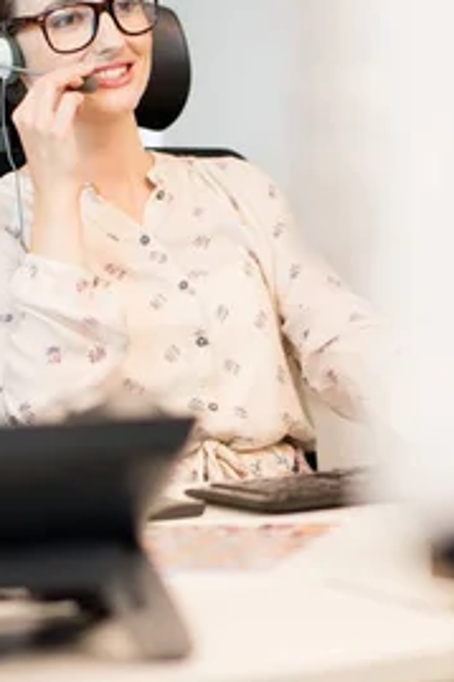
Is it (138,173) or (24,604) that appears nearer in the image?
(24,604)

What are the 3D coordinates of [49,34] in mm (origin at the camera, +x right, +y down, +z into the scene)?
(-193, -334, 2035)

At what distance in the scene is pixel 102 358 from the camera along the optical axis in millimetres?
1812

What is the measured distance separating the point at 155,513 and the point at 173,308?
0.61 m

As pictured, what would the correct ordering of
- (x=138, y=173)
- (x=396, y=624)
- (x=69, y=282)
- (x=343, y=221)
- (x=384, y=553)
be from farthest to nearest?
1. (x=138, y=173)
2. (x=69, y=282)
3. (x=384, y=553)
4. (x=396, y=624)
5. (x=343, y=221)

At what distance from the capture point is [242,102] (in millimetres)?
4192

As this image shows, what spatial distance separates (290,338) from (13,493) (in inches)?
49.4

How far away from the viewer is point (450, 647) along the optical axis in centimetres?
95

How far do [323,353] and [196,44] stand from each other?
2.45 metres

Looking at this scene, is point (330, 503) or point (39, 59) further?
point (39, 59)

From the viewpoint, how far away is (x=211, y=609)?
107cm

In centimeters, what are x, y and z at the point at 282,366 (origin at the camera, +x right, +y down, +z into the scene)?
(6, 3, 212)

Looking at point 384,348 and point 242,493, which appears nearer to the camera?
point 384,348

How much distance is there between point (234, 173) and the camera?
7.51 ft

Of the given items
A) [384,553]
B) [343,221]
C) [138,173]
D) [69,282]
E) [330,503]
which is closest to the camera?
[343,221]

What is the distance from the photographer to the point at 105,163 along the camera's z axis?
7.03 ft

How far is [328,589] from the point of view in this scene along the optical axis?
3.72 feet

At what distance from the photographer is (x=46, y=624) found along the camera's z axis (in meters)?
1.01

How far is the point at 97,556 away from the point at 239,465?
39.5 inches

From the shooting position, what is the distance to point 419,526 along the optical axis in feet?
1.66

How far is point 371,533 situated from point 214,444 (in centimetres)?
68

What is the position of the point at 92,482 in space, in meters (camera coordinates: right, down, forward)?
(-0.07, 0.07, 0.96)

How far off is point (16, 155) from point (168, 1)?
8.49 feet
